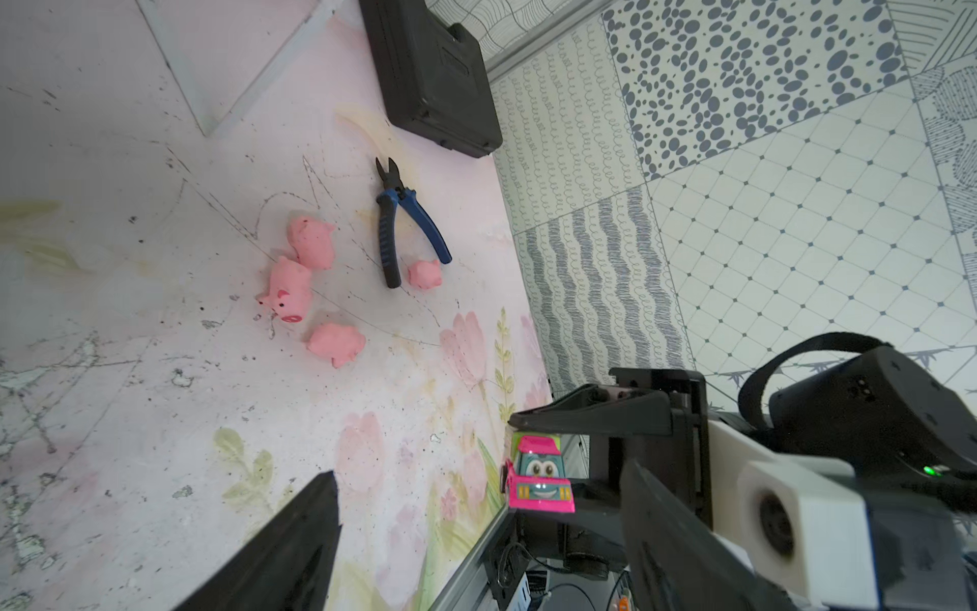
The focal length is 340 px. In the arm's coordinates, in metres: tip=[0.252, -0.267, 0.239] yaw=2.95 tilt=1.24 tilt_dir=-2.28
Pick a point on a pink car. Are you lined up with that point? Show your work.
Pink car: pixel (534, 484)
Where the gripper would land if it went straight down: (177, 493)
Gap right in the image ≈ 0.070 m
Gap up in the image ≈ 0.002 m
Image right, in the arm's axes = (cos(yaw), sin(yaw)) = (cos(2.95), sin(2.95)) = (-0.982, 0.190)
Image up, in the arm's axes = (-sin(yaw), cos(yaw)) = (-0.190, -0.982)
Move = gap right * image right + gap up * image up = 0.070 * (-0.982, 0.190) + 0.002 * (-0.190, -0.982) = (-0.069, 0.011) m
New position = tip + move = (0.252, -0.267) + (-0.069, 0.011) = (0.183, -0.256) m
Distance to move = sqrt((-0.069)^2 + 0.011^2) = 0.070 m
Lined up (within 0.02 m)? 0.070 >= 0.02, so no
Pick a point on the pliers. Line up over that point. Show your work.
Pliers: pixel (398, 196)
Where the gripper would land if it went straight down: (177, 493)
Gap right in the image ≈ 0.115 m
Gap up in the image ≈ 0.305 m
Image right, in the arm's axes = (cos(yaw), sin(yaw)) = (cos(2.95), sin(2.95)) = (-0.982, 0.190)
Image up, in the arm's axes = (-sin(yaw), cos(yaw)) = (-0.190, -0.982)
Move = gap right * image right + gap up * image up = 0.115 * (-0.982, 0.190) + 0.305 * (-0.190, -0.982) = (-0.171, -0.278) m
New position = tip + move = (0.252, -0.267) + (-0.171, -0.278) = (0.081, -0.545) m
Distance to move = sqrt((-0.171)^2 + (-0.278)^2) = 0.326 m
Already lined up (within 0.02 m)? 0.326 >= 0.02, so no
